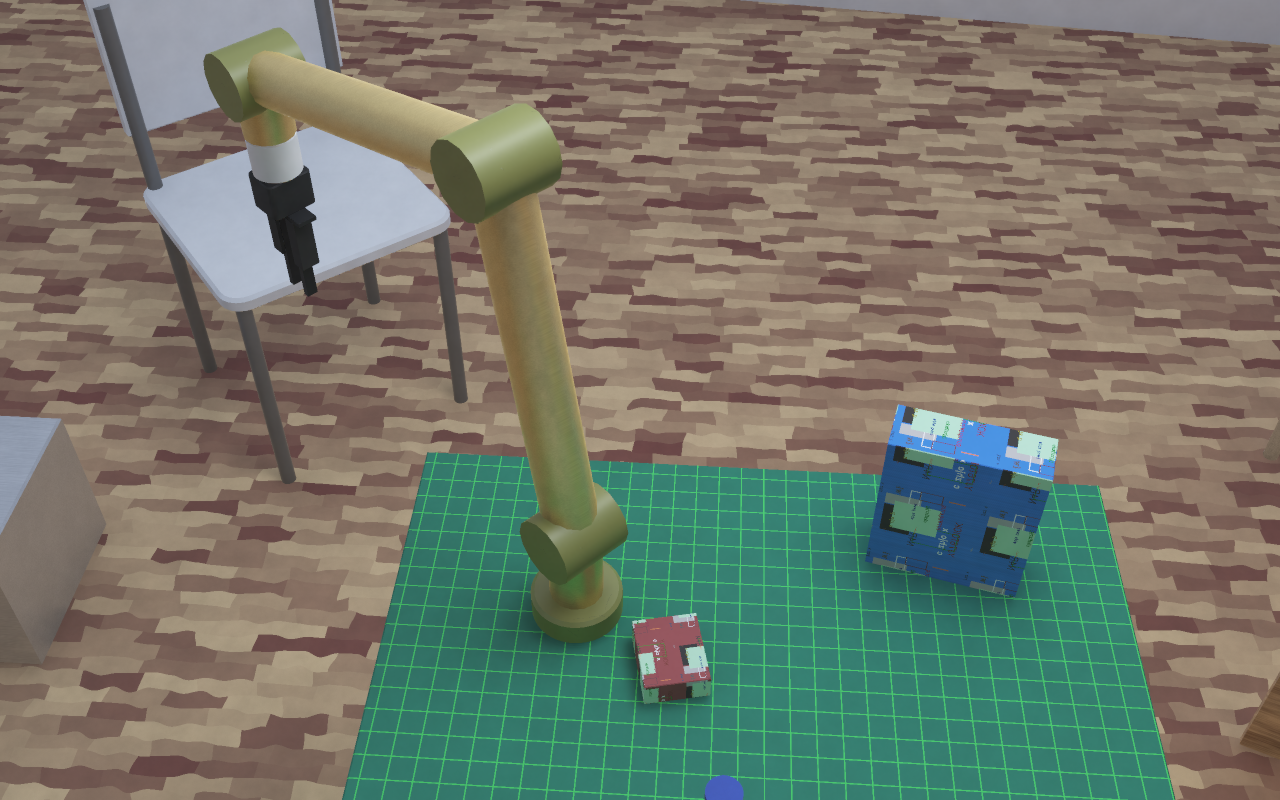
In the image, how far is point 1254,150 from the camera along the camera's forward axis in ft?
11.04

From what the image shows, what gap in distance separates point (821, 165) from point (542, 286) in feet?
7.44

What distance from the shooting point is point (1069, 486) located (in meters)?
1.57

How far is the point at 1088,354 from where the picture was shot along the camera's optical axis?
2.82 m

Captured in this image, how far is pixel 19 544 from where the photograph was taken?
84.67 inches

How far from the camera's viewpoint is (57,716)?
2178 millimetres

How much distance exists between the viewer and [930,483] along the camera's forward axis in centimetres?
137.7

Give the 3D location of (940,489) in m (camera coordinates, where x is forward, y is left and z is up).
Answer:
(1.378, -0.311, -0.093)

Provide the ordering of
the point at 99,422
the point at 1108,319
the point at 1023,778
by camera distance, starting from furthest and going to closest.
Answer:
the point at 1108,319 → the point at 99,422 → the point at 1023,778

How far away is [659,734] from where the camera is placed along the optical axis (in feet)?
4.37

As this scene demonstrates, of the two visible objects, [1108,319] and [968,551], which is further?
[1108,319]

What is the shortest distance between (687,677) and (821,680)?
14.4 centimetres

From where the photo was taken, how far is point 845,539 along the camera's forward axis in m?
1.51

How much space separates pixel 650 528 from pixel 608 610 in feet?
0.50

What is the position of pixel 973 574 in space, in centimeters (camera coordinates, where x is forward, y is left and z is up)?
(145.0, -36.3, -19.0)

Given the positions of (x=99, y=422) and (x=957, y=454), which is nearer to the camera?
(x=957, y=454)

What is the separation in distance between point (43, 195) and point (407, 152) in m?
2.41

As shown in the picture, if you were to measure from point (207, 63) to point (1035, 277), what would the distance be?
2102mm

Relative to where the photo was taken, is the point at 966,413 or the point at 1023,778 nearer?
the point at 1023,778

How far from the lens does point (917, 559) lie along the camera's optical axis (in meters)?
1.46

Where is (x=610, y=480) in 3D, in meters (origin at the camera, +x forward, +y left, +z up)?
(1.577, 0.035, -0.095)

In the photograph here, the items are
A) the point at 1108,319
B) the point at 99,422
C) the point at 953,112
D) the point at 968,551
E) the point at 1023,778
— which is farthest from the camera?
the point at 953,112

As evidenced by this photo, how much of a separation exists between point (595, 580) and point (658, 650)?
0.317 ft
